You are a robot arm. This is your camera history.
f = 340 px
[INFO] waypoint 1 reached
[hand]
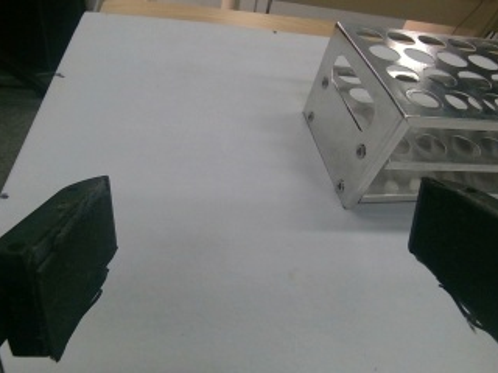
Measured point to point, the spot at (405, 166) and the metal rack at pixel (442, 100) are 39 millimeters apart.
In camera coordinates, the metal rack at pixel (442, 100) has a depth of 181 millimeters.
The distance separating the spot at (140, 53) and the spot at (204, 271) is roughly 223 millimeters.
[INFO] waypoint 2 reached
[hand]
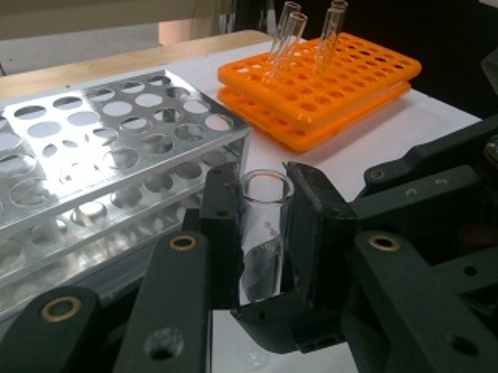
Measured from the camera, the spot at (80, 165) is 171 millimeters away.
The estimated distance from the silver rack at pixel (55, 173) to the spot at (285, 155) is 213 millimeters.
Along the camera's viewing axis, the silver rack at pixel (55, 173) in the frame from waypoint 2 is 164 millimeters out.
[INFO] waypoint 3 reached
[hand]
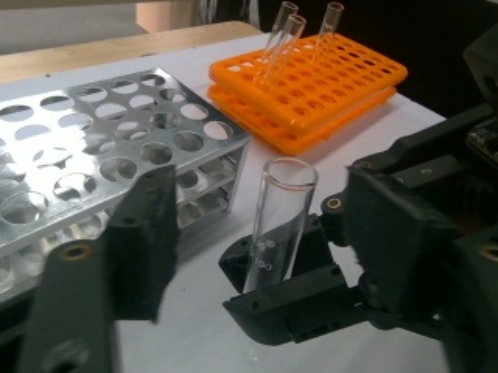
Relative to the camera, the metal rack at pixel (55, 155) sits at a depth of 166 millimeters.
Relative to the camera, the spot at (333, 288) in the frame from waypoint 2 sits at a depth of 84 millimeters.
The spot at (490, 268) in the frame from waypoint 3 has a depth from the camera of 64 millimeters.
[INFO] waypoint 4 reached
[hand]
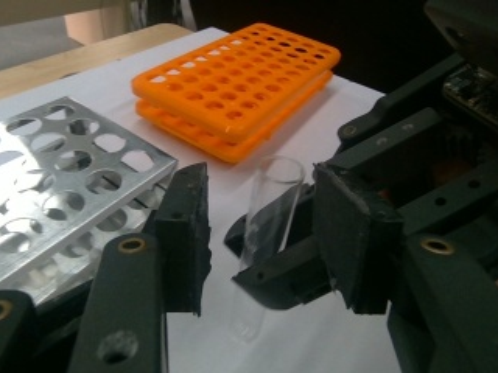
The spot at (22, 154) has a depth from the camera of 174 millimeters.
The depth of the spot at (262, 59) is 374 millimeters.
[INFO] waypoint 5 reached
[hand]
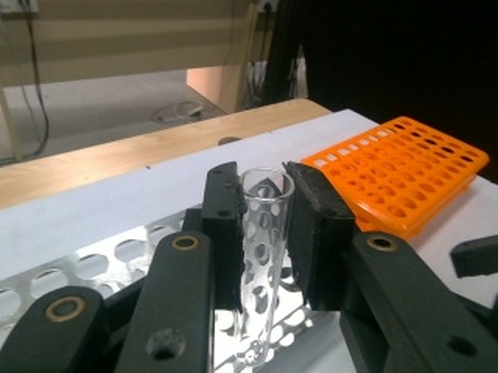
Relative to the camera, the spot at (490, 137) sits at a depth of 968 millimeters.
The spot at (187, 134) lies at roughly 507 millimeters from the camera.
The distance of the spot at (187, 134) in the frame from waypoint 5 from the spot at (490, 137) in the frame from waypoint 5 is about 888 millimeters.
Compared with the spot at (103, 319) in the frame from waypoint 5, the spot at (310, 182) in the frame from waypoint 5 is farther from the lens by 39 millimeters.
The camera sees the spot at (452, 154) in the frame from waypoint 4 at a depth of 140 millimeters.
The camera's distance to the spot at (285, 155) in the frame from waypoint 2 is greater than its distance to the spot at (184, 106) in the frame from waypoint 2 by 100 millimeters.
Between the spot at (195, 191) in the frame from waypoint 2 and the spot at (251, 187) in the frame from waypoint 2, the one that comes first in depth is the spot at (251, 187) in the frame from waypoint 2.
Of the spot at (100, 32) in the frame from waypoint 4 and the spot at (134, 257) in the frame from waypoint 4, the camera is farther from the spot at (100, 32) in the frame from waypoint 4.
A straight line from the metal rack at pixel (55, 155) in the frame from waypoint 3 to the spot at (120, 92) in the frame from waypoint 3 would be 74 millimeters long.
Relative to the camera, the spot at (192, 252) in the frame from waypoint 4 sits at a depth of 78 millimeters.
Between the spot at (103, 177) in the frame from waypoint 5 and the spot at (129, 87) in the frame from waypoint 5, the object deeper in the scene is the spot at (129, 87) in the frame from waypoint 5.
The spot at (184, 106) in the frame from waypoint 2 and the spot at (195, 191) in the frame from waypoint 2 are 59 millimeters apart.
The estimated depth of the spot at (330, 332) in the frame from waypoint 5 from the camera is 265 millimeters.
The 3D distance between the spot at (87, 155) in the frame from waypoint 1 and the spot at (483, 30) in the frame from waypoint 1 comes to 1934 millimeters.
